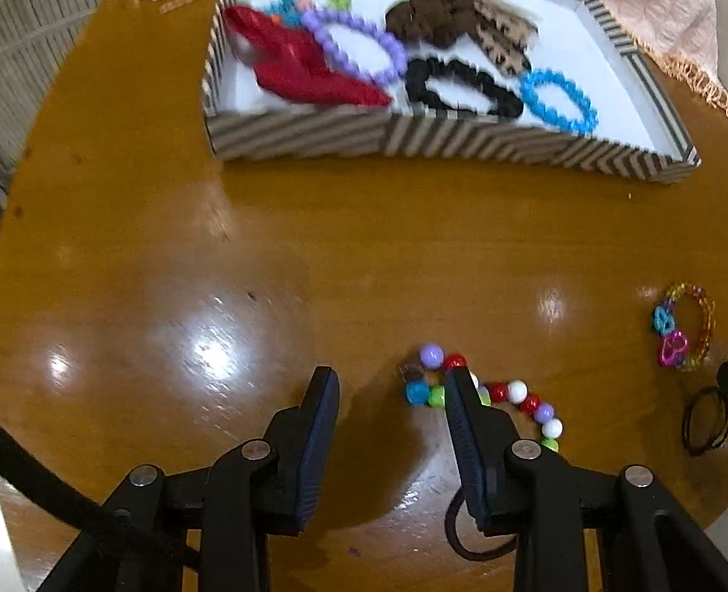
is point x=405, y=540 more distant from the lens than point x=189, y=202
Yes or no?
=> no
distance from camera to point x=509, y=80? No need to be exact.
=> 214 millimeters
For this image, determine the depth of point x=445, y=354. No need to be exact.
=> 161 millimeters
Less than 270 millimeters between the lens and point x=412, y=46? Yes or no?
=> yes
